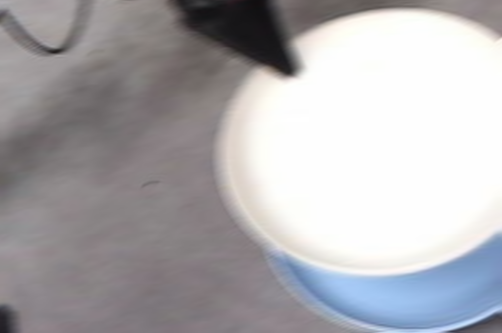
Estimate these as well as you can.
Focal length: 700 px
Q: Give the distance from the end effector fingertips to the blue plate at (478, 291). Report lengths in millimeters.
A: Looks like 342 mm.
